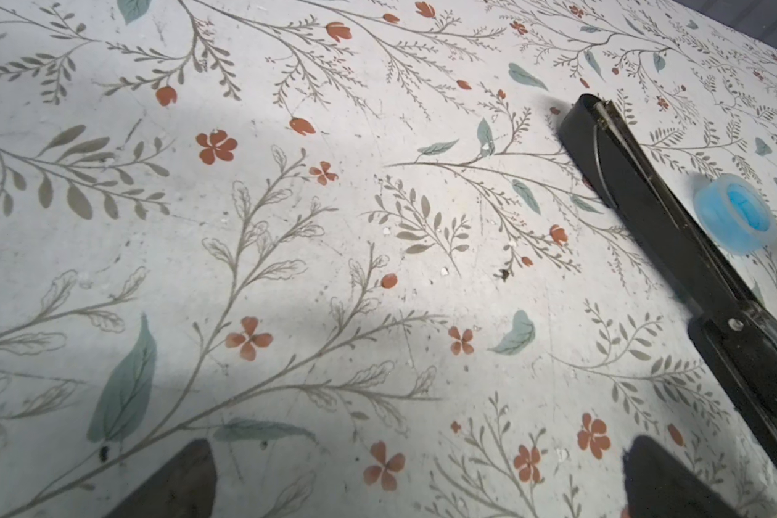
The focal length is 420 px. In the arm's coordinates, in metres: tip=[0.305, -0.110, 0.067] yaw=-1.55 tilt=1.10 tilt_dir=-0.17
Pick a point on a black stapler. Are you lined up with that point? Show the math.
Black stapler: at (660, 212)
Spot straight below the gripper: (357, 484)
Gap right in the image ≈ 0.157 m
Gap up in the image ≈ 0.123 m
Image right, in the arm's axes = (cos(yaw), sin(yaw)) = (cos(-1.55), sin(-1.55)) = (0.021, -1.000)
Image up, in the arm's axes = (-sin(yaw), cos(yaw)) = (1.000, 0.021)
Move = gap right * image right + gap up * image up = 0.157 * (0.021, -1.000) + 0.123 * (1.000, 0.021) = (0.126, -0.154) m
Goal = tip + move = (0.305, -0.110) + (0.126, -0.154) = (0.431, -0.264) m
Length of the move = sqrt(0.126^2 + (-0.154)^2) = 0.199 m
Lined up (within 0.02 m)? 0.199 >= 0.02, so no
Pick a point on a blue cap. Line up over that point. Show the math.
Blue cap: at (734, 212)
Spot straight below the gripper: (357, 484)
Gap right in the image ≈ 0.234 m
Gap up in the image ≈ 0.144 m
Image right, in the arm's axes = (cos(yaw), sin(yaw)) = (cos(-1.55), sin(-1.55)) = (0.021, -1.000)
Image up, in the arm's axes = (-sin(yaw), cos(yaw)) = (1.000, 0.021)
Move = gap right * image right + gap up * image up = 0.234 * (0.021, -1.000) + 0.144 * (1.000, 0.021) = (0.149, -0.231) m
Goal = tip + move = (0.305, -0.110) + (0.149, -0.231) = (0.454, -0.341) m
Length of the move = sqrt(0.149^2 + (-0.231)^2) = 0.275 m
Lined up to begin with (within 0.02 m)? 0.275 >= 0.02, so no
